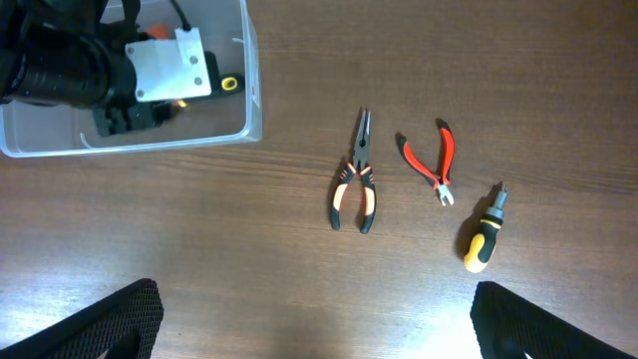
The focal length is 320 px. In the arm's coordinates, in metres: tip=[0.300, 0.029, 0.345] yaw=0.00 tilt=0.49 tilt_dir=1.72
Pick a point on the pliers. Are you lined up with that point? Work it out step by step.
Pliers: at (357, 165)
Going straight down, the gripper lands at: (336, 218)
Gap right in the picture ~ 0.028 m
Gap up in the picture ~ 0.072 m
Picture right, in the arm's axes = (cos(yaw), sin(yaw)) = (cos(0.00), sin(0.00)) = (1.000, 0.000)
Picture up, in the arm's axes = (-sin(yaw), cos(yaw)) = (0.000, 1.000)
Move = gap right * picture right + gap up * picture up = 0.028 * (1.000, 0.000) + 0.072 * (0.000, 1.000) = (0.028, 0.072) m
Goal = tip + move = (0.300, 0.029) + (0.028, 0.072) = (0.328, 0.101) m
Length of the move = sqrt(0.028**2 + 0.072**2) = 0.077 m
Lined up (within 0.02 m)? 0.077 >= 0.02, so no
